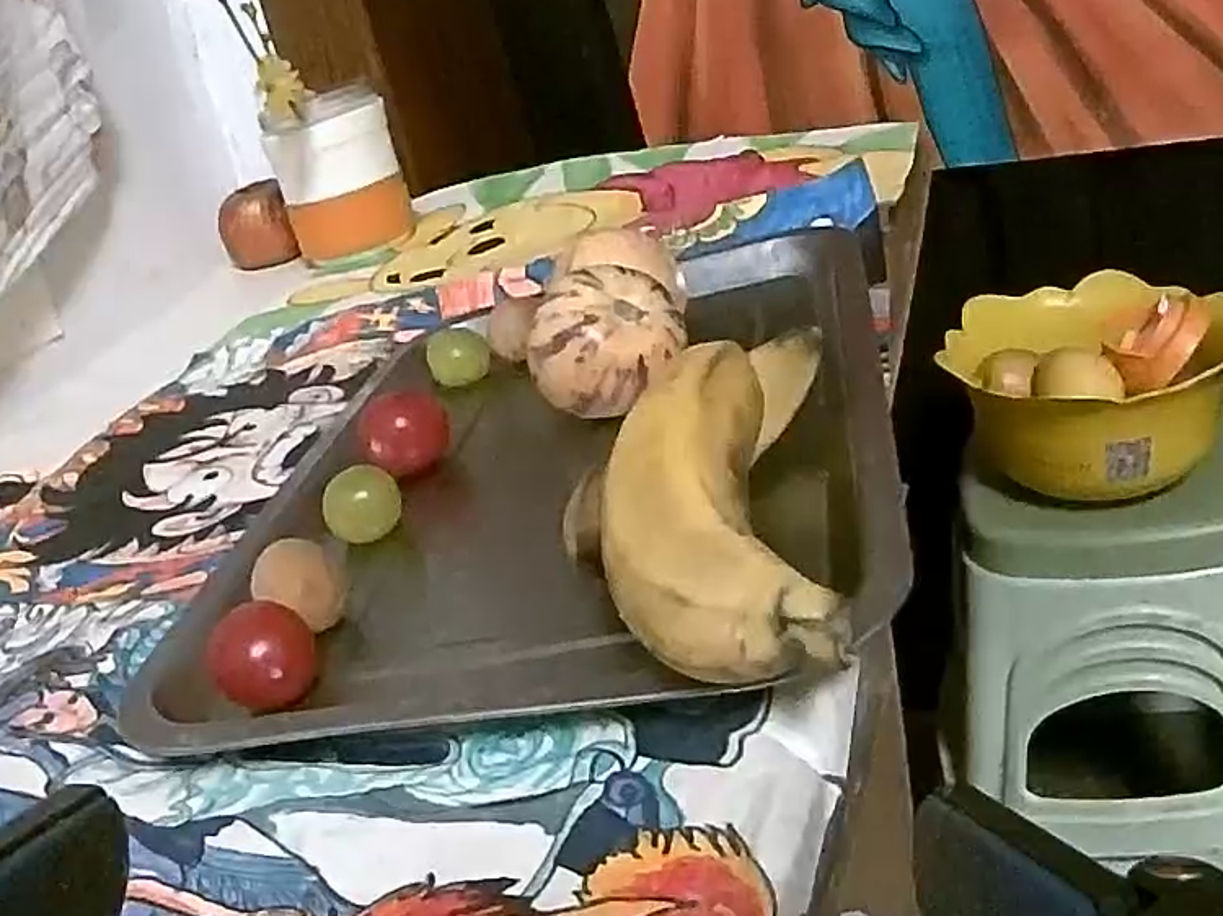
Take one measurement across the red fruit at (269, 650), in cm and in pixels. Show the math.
Physical span ≈ 2.7 cm
Edges: (225, 695), (300, 620)
Span in the image = √((300 − 225)² + (695 − 620)²) = 106 px
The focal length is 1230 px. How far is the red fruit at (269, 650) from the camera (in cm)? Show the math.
Depth = focal length × physical span ÷ span in the image = 1230 × 2.7 ÷ 106 = 31.3 cm
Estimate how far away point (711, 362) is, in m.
0.298
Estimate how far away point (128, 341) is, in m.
0.754
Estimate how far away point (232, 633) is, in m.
0.309
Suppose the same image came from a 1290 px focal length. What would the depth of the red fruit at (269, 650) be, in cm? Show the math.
Depth = focal length × physical span ÷ span in the image = 1290 × 2.7 ÷ 106 = 32.9 cm
